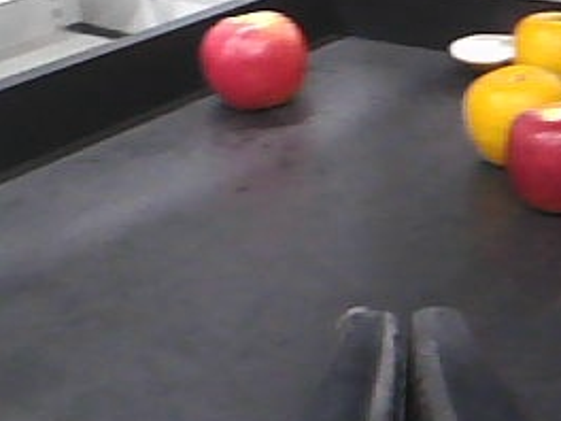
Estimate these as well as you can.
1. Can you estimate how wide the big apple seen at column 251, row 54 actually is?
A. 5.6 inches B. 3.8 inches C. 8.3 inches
B
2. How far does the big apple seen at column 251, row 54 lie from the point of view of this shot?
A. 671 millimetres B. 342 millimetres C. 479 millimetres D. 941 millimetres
D
